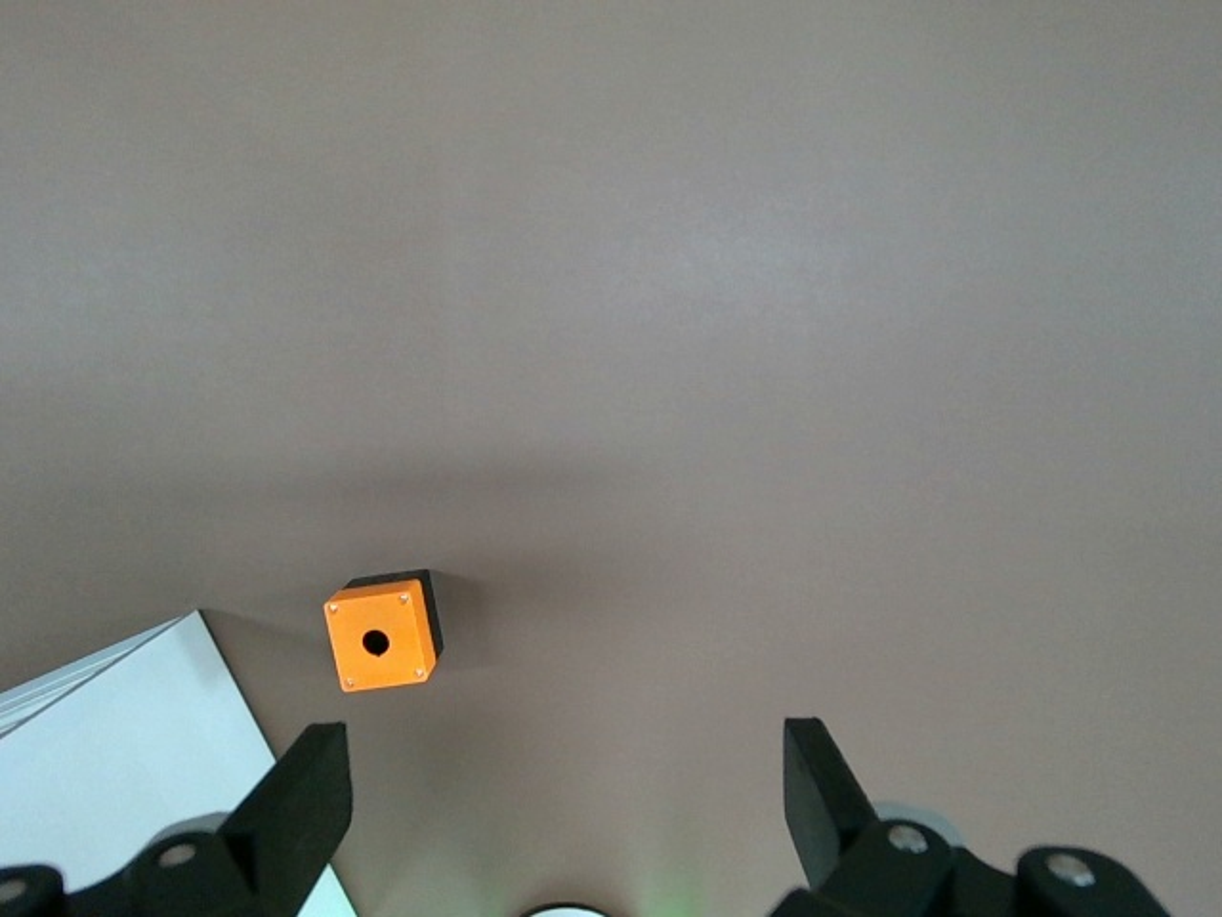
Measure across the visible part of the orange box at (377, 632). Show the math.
Real size ≈ 8.7 cm
Edges: (331, 641), (438, 621)
Size in pixels = √((438 − 331)² + (641 − 621)²) = 109 px
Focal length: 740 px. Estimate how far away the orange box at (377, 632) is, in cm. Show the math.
Depth = focal length × real size ÷ size in pixels = 740 × 8.7 ÷ 109 = 59.1 cm
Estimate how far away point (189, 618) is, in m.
0.640
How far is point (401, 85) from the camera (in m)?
0.585
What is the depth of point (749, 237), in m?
0.603
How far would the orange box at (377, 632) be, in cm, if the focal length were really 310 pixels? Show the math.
Depth = focal length × real size ÷ size in pixels = 310 × 8.7 ÷ 109 = 24.7 cm
